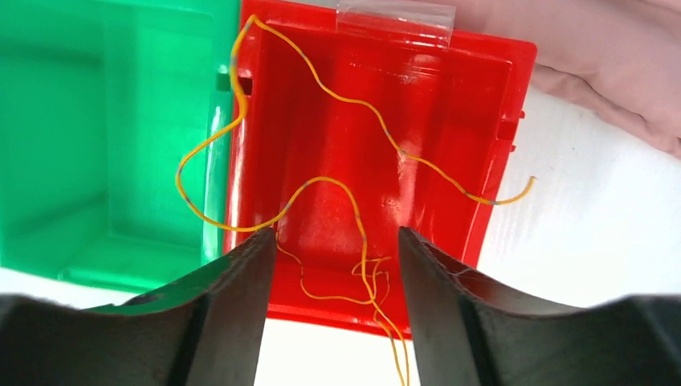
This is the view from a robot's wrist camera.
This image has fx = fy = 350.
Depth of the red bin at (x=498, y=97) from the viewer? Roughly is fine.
15 cm
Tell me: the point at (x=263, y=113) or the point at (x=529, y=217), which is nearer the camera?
the point at (x=263, y=113)
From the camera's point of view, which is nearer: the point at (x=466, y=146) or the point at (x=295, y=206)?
the point at (x=466, y=146)
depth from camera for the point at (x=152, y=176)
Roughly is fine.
24 cm
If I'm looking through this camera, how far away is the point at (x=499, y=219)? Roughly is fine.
23 cm
